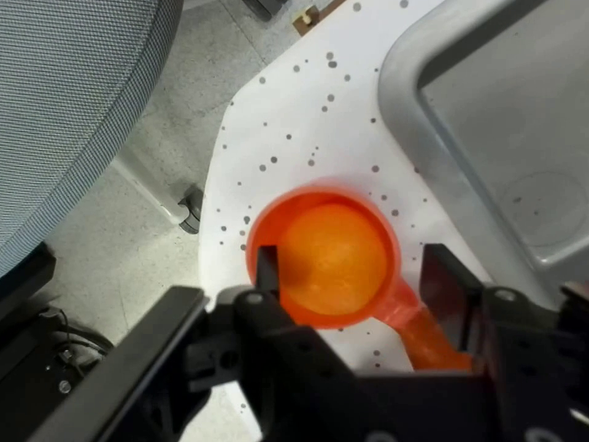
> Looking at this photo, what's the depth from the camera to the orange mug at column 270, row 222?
Roughly 7.0 in
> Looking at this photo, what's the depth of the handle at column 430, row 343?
Roughly 7.4 in
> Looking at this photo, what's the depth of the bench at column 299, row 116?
Roughly 7.8 in
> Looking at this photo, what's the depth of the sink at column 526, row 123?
Roughly 9.1 in
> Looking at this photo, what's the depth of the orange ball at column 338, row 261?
Roughly 7.1 in
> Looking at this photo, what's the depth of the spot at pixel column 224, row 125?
Roughly 7.9 in
